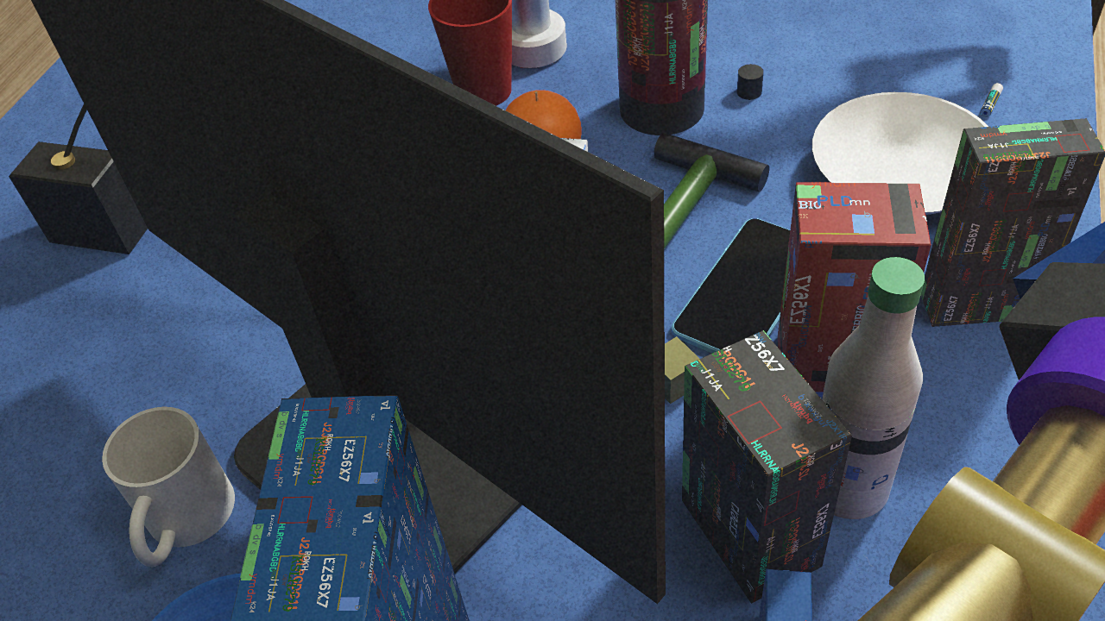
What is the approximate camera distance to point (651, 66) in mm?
1025

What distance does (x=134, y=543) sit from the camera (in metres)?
0.746

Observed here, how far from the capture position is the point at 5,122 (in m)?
1.193

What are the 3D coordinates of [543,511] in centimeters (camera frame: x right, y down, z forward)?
(-0.6, 12.8, 67.8)

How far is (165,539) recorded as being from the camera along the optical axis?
792mm

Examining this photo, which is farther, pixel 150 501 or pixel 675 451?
pixel 675 451

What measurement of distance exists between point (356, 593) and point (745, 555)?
34.4 cm

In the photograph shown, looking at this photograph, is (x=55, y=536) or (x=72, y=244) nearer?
(x=55, y=536)

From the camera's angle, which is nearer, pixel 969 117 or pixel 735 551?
pixel 735 551

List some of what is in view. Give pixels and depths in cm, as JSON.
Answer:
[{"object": "monitor", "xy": [404, 255], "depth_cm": 57.7}, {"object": "box", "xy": [842, 262], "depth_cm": 74.1}]

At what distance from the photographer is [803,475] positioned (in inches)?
25.37

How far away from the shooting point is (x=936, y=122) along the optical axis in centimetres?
103.8

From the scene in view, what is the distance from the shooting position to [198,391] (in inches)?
36.02

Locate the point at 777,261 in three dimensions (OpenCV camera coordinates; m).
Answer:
(0.200, -0.043, 0.948)

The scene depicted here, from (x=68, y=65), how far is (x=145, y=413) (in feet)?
0.848

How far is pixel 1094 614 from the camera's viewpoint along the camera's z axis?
72.3cm

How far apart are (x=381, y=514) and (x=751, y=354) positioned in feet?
0.970

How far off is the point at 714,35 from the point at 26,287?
759mm
